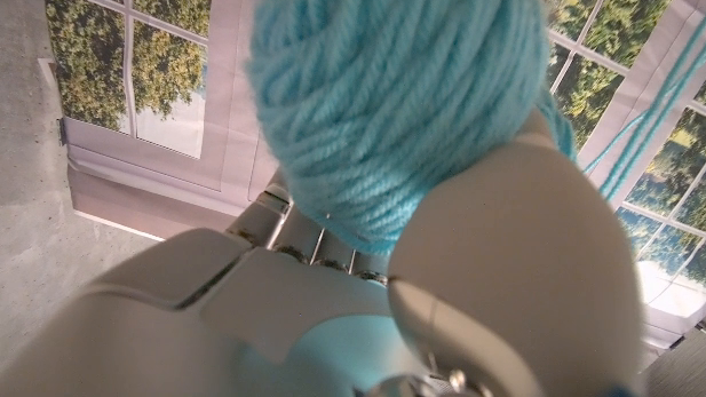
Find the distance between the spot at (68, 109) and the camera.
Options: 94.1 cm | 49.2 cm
49.2 cm
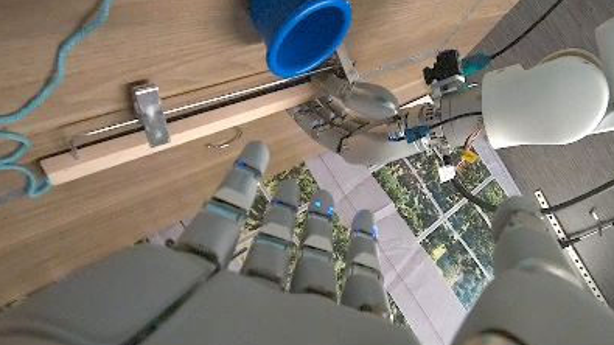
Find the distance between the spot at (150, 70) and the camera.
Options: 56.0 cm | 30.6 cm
30.6 cm
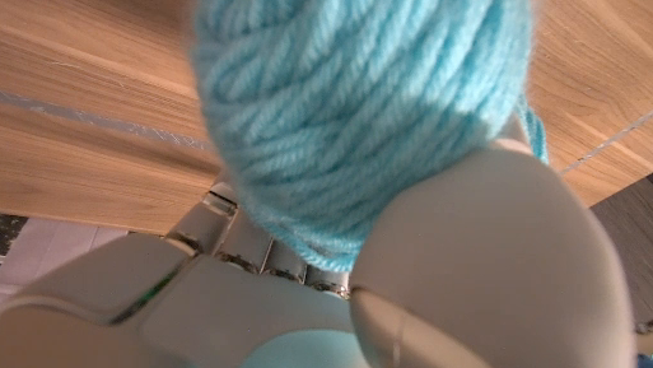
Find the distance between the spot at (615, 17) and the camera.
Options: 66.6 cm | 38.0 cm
38.0 cm
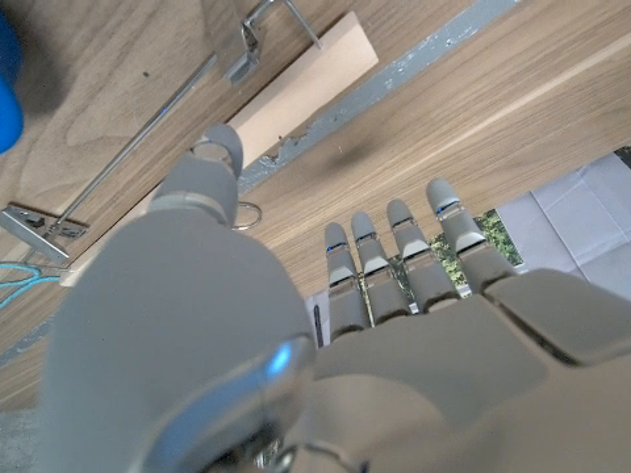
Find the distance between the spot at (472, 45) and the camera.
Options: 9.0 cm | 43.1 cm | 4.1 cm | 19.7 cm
19.7 cm
